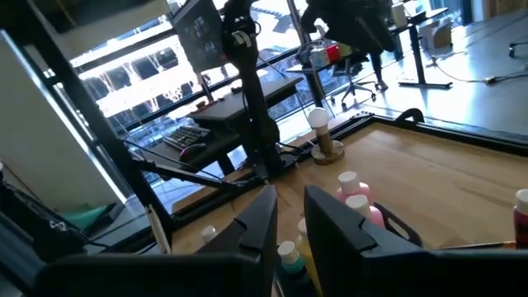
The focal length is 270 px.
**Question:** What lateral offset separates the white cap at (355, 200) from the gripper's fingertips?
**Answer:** Right 9.5 centimeters.

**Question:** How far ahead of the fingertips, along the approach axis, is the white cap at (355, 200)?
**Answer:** About 19.1 centimeters.

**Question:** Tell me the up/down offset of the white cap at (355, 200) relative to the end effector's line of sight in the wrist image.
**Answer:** Down 12.0 centimeters.

